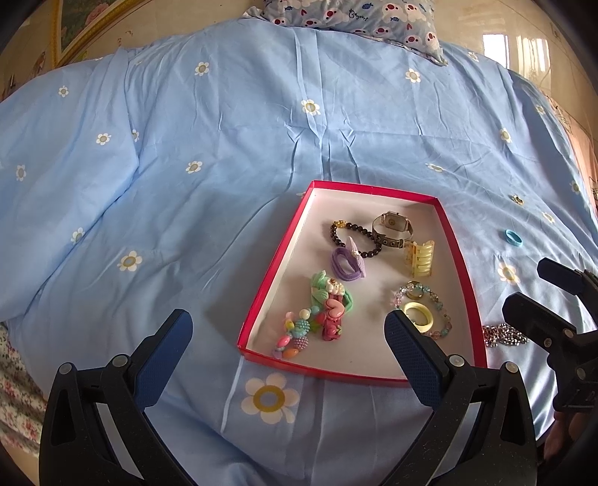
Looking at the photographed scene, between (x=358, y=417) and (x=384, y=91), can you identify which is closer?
(x=358, y=417)

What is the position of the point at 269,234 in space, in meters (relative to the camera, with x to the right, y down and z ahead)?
(-0.024, -0.015, 0.297)

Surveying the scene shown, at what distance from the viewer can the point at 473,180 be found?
37.6 cm

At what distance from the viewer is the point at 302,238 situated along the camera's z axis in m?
0.29

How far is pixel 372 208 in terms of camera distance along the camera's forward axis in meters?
0.34

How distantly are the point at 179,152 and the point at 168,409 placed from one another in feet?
1.99

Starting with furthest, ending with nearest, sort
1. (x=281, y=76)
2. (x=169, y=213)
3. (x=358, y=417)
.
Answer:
(x=281, y=76) → (x=169, y=213) → (x=358, y=417)

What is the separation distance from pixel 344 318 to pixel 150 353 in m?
0.17

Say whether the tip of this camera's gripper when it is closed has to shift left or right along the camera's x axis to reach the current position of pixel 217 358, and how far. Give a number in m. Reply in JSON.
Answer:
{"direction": "left", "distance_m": 0.065}

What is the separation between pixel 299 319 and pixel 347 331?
4.5 cm

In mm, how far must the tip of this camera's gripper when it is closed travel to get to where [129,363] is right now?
91

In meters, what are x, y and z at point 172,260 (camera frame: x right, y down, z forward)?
(-0.172, 0.021, 0.311)

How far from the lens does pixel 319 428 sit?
132 mm

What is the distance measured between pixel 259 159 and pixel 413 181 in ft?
1.12

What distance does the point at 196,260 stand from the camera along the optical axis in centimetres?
28.6

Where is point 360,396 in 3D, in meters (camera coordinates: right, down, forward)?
(0.057, 0.118, 0.146)

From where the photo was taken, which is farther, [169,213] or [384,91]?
[384,91]

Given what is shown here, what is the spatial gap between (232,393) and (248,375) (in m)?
0.02

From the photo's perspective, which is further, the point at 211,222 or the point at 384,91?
the point at 384,91

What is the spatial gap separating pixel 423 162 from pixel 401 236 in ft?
0.94

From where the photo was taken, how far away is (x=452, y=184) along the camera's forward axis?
1.199 feet

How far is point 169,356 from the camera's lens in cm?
7.6

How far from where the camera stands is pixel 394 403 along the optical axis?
13.5 cm

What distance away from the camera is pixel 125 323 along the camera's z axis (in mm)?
231

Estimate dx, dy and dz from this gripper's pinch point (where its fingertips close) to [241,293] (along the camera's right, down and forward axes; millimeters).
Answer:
(-48, 15, 104)

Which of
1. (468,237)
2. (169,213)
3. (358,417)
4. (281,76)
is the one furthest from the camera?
(281,76)

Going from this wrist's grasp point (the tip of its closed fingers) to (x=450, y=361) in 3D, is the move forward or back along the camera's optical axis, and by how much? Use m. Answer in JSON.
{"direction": "back", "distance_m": 0.071}
